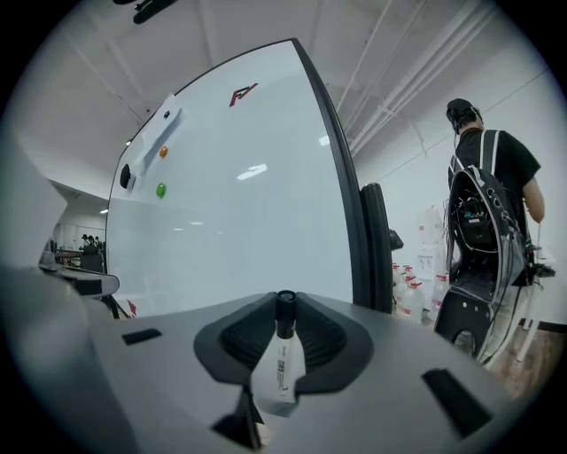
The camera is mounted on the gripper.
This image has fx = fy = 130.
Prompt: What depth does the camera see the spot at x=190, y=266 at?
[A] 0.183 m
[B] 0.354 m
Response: [A]

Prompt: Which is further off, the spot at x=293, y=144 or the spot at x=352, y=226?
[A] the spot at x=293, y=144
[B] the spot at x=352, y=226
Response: [A]

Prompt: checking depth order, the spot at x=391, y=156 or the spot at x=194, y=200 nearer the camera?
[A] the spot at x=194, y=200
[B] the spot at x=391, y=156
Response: [A]

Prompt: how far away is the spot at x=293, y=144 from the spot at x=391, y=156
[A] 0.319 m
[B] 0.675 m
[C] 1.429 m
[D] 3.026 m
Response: [D]

